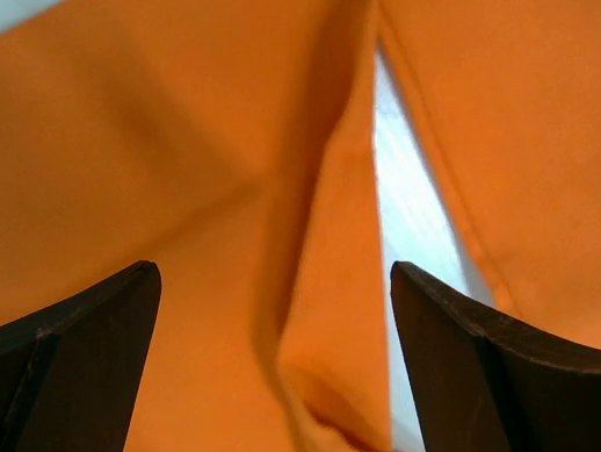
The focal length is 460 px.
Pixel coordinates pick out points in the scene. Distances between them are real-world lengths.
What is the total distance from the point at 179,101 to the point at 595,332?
24.3cm

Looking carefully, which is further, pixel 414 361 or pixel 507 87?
pixel 507 87

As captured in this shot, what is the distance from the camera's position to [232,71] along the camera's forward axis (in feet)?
0.611

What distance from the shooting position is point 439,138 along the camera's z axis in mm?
209

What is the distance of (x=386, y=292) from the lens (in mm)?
225

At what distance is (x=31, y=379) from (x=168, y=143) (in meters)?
0.129

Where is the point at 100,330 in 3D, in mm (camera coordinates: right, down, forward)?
(-46, 24, 103)

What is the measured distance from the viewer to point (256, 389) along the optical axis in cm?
22.5

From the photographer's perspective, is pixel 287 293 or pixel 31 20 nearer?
pixel 31 20

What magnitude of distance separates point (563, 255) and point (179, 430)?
21.4 cm

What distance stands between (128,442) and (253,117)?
171 mm

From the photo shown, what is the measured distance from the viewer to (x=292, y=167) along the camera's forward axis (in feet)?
0.658

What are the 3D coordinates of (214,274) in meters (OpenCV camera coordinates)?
(-0.040, 0.022, 0.207)

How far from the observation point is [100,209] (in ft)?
0.632

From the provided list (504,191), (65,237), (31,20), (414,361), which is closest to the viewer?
(414,361)

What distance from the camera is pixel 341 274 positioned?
21.3 cm

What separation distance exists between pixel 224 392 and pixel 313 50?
0.166 metres

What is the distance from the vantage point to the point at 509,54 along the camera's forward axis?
202 mm

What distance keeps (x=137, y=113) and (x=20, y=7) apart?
5.6cm

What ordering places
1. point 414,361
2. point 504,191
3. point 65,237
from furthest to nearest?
1. point 504,191
2. point 65,237
3. point 414,361

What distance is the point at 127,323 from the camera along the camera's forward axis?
4.72 inches

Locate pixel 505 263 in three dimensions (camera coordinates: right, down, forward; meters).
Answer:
(0.103, 0.019, 0.231)

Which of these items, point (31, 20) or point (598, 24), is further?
point (598, 24)
